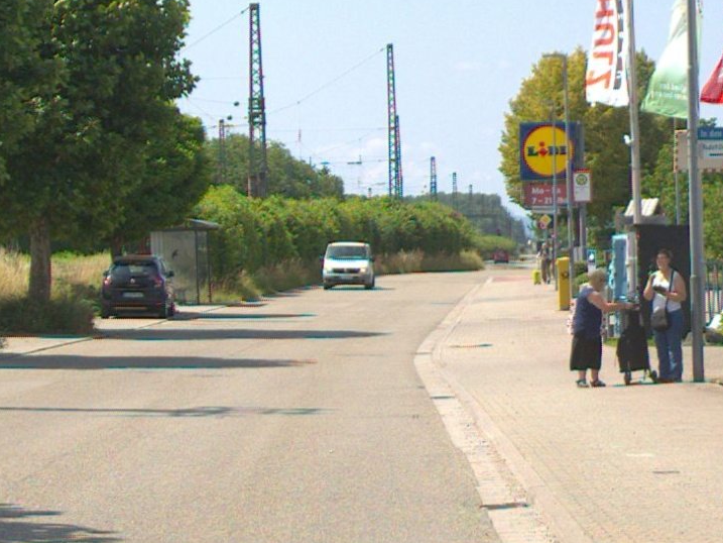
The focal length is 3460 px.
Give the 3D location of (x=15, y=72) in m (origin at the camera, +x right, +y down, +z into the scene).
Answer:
(-5.52, -3.15, 55.07)

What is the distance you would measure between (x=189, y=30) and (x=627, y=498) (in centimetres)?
5241

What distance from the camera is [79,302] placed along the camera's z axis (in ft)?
241

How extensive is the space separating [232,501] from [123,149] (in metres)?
52.0

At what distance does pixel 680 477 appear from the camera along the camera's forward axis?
945 inches

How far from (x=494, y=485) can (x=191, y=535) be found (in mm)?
4715

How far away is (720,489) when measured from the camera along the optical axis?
22.8 metres

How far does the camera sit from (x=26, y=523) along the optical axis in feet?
65.7

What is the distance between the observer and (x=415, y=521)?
66.8 feet

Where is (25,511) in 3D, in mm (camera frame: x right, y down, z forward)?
(-2036, 1440, 20918)

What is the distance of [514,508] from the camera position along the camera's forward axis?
21955 mm

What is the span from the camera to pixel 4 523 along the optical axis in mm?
20018

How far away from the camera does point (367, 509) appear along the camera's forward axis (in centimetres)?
2119

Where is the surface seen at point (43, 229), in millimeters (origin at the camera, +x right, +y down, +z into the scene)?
(-6856, -904, 74681)

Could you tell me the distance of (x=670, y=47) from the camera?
59.0 m
